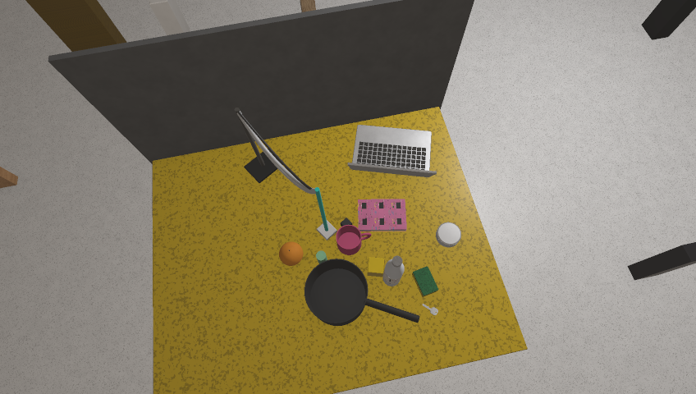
<question>For this photo, is the laptop located at (392, 151) or the sponge located at (424, 281) closer to the camera?</question>
<answer>The sponge.</answer>
<question>Can you tell if the can located at (448, 235) is closer to the camera than the surface at (451, 103)? Yes or no?</question>
<answer>Yes.</answer>
<question>between the block located at (375, 267) and the surface at (260, 164) which is further from camera</question>
<answer>The surface at (260, 164).</answer>
<question>what depth is the surface at (508, 107) at
No need to be exact.</question>
<answer>Approx. 2.6 m.</answer>
<question>From where the camera stands, is the surface at (594, 295) or the surface at (314, 311) closer?</question>
<answer>The surface at (314, 311).</answer>
